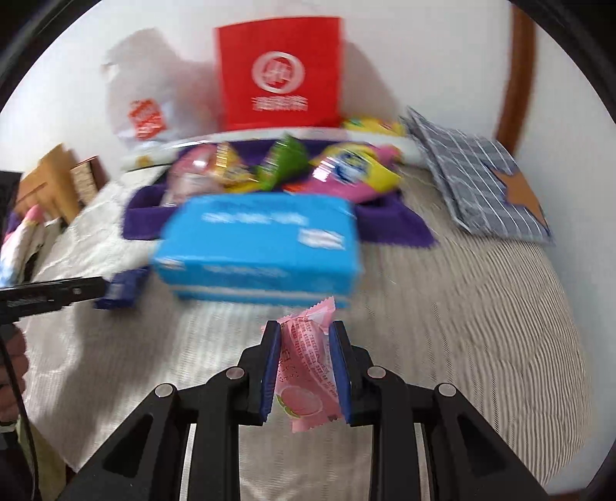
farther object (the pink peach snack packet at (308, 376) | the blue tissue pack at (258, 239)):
the blue tissue pack
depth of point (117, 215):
0.296 m
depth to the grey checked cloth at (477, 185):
0.293 m
